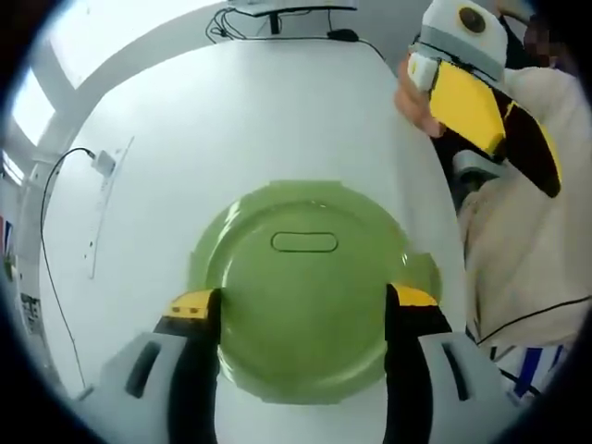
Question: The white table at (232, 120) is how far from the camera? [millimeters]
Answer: 268mm

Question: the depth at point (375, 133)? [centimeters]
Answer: 25.6cm

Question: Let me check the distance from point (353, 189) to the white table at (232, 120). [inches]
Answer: 8.2in

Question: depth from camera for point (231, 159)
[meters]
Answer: 0.240m

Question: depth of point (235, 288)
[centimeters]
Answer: 11.7cm

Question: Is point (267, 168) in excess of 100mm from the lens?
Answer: Yep

